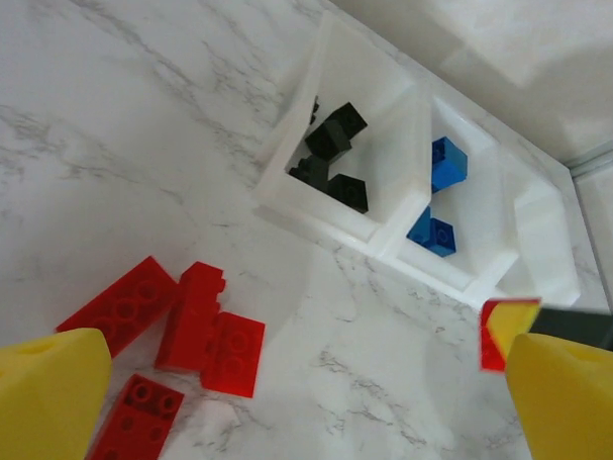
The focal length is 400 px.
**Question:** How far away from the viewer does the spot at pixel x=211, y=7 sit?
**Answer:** 38.0 cm

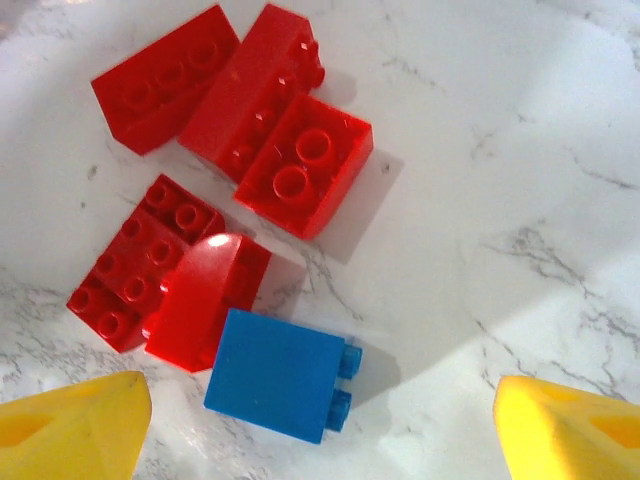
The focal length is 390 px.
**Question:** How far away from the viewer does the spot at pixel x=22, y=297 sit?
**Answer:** 17.6 cm

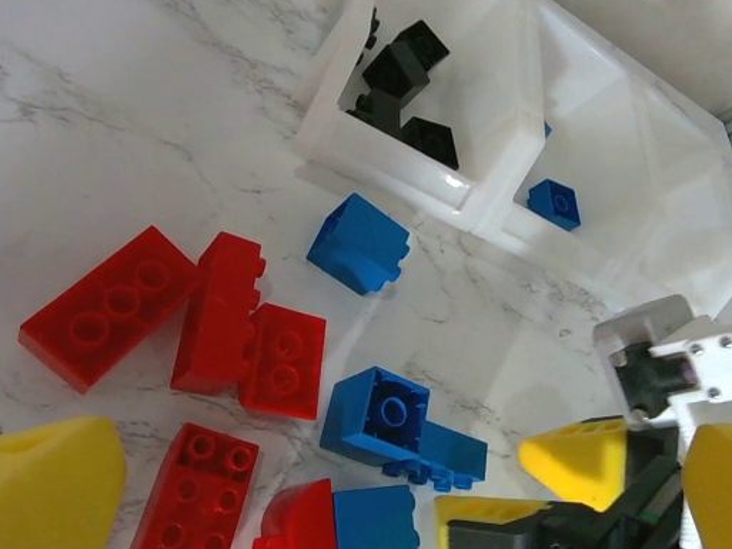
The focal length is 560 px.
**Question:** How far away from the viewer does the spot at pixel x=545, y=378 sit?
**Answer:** 36.7 cm

